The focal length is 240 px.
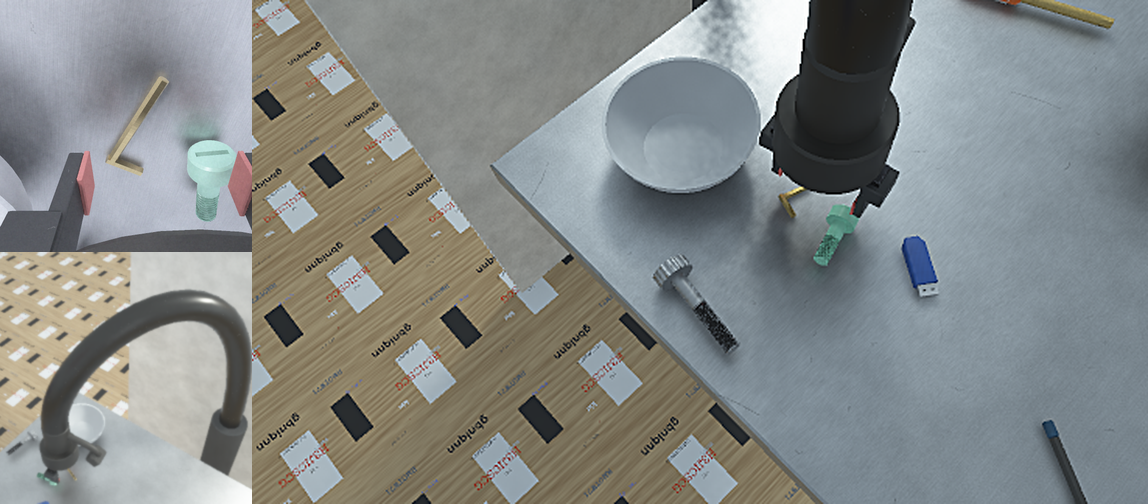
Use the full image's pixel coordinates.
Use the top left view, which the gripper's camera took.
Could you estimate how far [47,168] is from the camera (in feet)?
0.449

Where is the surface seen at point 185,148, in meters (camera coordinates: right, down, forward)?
(0.032, 0.012, 0.128)

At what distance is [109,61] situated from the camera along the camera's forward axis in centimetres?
10.2

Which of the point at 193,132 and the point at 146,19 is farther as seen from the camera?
the point at 193,132

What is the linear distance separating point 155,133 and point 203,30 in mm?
53

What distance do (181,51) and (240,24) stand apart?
0.94 inches

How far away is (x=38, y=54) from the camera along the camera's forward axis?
0.101 metres

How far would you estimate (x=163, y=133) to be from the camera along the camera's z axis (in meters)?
0.122

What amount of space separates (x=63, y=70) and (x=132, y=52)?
0.031 m

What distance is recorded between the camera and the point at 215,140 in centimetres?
12.5

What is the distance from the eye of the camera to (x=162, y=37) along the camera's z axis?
96 millimetres

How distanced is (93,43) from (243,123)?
8.2 cm

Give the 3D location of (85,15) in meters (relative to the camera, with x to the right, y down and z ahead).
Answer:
(-0.016, -0.042, 0.092)

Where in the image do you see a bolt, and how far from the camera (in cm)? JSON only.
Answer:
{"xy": [209, 173], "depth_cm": 10.7}

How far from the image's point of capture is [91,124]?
0.120 m

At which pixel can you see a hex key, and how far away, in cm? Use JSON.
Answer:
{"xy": [134, 127], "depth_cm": 11.5}

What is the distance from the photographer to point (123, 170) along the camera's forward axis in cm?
13.7
